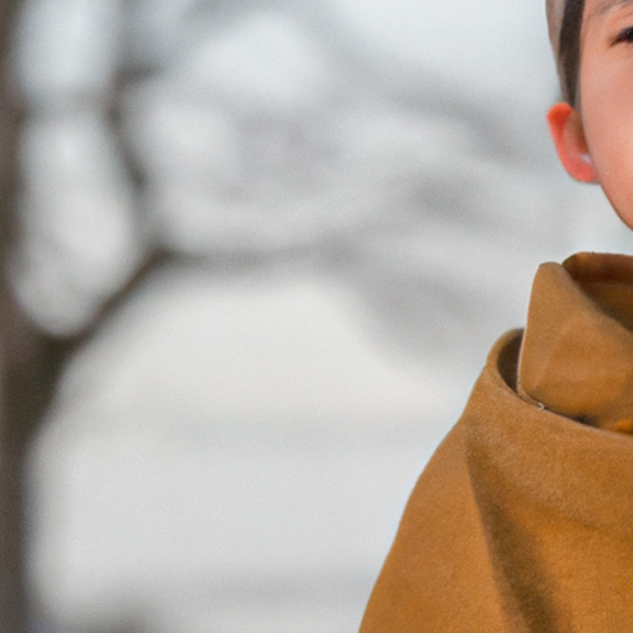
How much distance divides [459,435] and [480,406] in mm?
48

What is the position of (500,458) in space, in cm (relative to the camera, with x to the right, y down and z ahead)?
(13, 10, 144)

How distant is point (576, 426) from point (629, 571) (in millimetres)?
108

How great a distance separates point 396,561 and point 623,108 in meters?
0.40

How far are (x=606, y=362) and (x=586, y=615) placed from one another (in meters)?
0.18

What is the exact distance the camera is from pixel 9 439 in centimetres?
1082

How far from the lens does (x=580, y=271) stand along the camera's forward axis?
1.59 m

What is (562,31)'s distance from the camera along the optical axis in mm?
1661

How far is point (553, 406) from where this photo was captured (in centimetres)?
146

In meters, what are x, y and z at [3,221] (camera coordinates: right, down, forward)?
(-1.69, -0.51, 10.80)

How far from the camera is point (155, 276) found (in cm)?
1097

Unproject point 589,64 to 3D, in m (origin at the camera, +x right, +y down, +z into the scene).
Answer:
(0.22, -0.20, 1.59)

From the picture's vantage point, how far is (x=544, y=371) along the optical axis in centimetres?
147

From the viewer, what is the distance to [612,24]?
1.57 metres

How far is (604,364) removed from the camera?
143cm

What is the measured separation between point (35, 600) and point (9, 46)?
3051mm

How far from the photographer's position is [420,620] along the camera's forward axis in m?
1.48
